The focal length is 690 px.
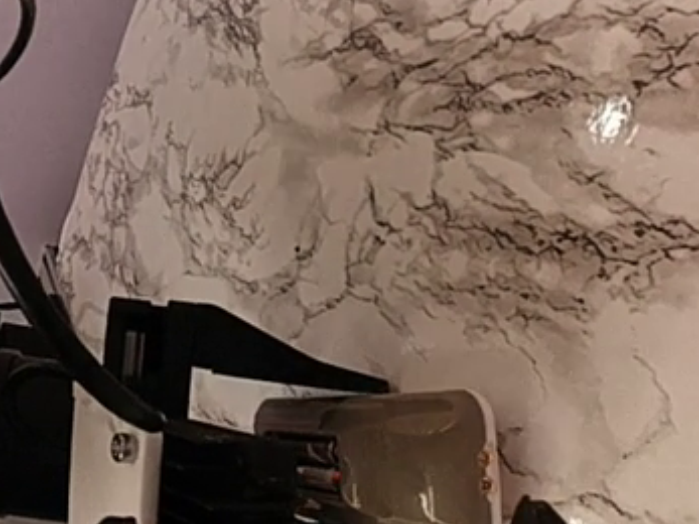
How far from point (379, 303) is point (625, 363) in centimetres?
11.3

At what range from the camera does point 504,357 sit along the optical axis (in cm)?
22.0

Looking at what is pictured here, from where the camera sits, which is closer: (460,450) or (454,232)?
(460,450)

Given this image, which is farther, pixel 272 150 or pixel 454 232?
pixel 272 150

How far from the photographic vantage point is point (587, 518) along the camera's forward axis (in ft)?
0.60

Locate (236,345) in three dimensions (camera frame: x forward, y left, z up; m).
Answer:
(0.216, 0.035, -0.027)

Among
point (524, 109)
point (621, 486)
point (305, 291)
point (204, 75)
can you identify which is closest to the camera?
point (621, 486)

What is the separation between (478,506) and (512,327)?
0.06 m

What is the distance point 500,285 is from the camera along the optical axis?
226mm

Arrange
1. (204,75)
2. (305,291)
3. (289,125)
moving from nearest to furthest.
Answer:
(305,291)
(289,125)
(204,75)

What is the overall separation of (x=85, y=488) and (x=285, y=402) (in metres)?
0.11

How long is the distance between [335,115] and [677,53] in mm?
177

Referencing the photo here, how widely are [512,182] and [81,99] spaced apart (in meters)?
0.66

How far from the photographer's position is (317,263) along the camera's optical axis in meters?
0.32

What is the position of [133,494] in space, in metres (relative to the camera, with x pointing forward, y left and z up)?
(0.149, 0.049, -0.054)

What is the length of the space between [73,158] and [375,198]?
23.44 inches

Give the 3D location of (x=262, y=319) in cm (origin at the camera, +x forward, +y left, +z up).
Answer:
(34.7, 4.3, -2.9)

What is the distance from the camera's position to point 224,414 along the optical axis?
36.3 cm

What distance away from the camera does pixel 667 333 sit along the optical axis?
0.17m

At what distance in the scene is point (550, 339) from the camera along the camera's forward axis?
0.21m

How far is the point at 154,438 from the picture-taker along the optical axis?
0.15 meters

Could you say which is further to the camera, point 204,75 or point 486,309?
point 204,75

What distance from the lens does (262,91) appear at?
1.290 ft
